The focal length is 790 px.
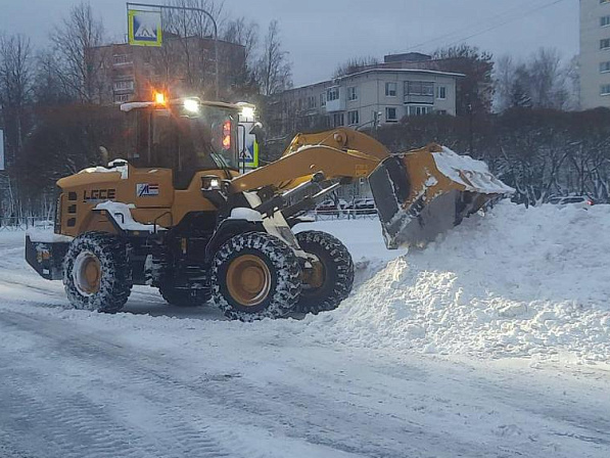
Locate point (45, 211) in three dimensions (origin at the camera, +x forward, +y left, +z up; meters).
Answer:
(55.17, 18.11, 1.25)

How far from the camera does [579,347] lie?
763cm

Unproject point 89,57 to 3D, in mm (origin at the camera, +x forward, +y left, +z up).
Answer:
(45451, 12421, 9865)

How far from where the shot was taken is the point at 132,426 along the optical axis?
6.00 m

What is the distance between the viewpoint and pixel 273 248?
9.90 meters

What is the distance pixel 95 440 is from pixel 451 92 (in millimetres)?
66745

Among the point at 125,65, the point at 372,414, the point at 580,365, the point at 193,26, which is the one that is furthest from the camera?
the point at 125,65

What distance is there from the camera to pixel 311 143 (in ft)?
37.0

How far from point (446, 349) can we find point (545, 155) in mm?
38163

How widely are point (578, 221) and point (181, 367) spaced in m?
5.01

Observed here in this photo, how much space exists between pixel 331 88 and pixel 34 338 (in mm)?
59676

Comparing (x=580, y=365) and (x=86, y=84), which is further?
(x=86, y=84)

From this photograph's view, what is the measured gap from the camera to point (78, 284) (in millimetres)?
11697

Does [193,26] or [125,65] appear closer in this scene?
[193,26]

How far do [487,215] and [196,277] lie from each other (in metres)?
4.27

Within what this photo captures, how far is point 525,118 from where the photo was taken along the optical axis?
142 ft

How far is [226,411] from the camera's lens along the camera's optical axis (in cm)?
629

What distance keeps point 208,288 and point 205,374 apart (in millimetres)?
4279

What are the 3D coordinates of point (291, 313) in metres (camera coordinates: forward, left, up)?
(11.02, 0.19, -1.18)

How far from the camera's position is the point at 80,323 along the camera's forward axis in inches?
414

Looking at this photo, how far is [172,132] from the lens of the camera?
37.5 feet

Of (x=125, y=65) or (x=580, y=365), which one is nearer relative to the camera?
(x=580, y=365)

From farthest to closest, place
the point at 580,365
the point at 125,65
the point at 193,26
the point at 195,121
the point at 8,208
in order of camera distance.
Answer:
the point at 8,208 → the point at 125,65 → the point at 193,26 → the point at 195,121 → the point at 580,365
